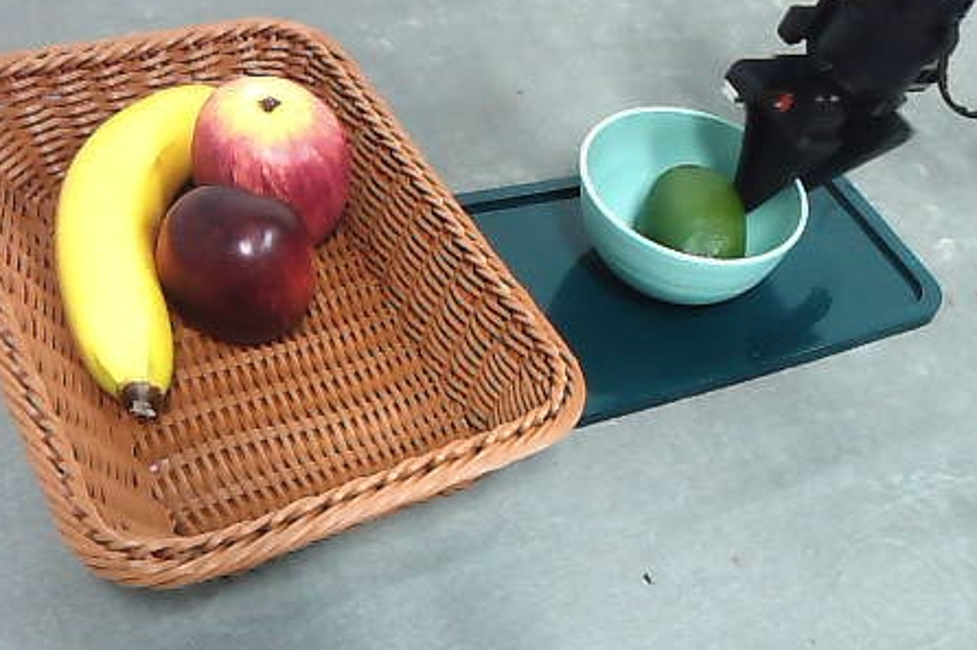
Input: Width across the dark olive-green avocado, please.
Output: 5.4 centimetres
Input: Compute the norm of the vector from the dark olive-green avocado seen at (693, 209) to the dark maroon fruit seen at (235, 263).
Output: 22.3 centimetres
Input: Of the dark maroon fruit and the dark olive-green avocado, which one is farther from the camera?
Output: the dark olive-green avocado
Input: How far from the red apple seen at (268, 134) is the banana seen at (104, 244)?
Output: 8.2 centimetres
